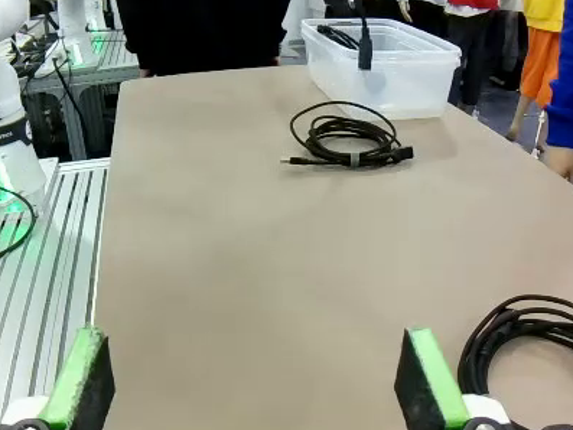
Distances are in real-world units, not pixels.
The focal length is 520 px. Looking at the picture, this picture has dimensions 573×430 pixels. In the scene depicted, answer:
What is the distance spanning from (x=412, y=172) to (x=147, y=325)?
0.399m

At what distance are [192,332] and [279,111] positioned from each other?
531mm

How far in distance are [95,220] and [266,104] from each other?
0.359 metres

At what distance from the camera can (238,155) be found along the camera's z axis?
0.703 m

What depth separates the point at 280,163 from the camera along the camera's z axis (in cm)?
67.7

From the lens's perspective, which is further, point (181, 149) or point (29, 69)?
point (29, 69)

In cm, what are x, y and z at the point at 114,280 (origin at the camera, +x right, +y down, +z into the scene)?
(-15.8, 6.1, 46.0)

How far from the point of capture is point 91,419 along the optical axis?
0.114 m

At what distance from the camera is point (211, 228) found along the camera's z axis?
54.0 centimetres

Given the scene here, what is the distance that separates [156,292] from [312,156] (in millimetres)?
329

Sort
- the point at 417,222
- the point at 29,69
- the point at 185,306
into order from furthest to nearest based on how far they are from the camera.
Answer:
the point at 29,69
the point at 417,222
the point at 185,306

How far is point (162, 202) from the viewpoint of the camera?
0.590m

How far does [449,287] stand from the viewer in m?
0.452

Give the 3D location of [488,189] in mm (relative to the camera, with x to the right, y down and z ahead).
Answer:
(253, -31, 616)

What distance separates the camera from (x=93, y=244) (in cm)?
78.1

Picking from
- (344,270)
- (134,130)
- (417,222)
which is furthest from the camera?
(134,130)

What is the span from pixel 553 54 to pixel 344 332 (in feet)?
9.729

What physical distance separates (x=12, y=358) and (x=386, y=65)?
0.659 metres

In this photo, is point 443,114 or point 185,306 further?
point 443,114

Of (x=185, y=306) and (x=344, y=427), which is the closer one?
(x=344, y=427)

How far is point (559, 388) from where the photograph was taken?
0.340 metres

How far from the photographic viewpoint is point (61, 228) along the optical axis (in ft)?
2.705

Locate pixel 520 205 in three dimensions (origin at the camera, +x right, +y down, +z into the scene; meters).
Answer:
(0.282, -0.011, 0.584)
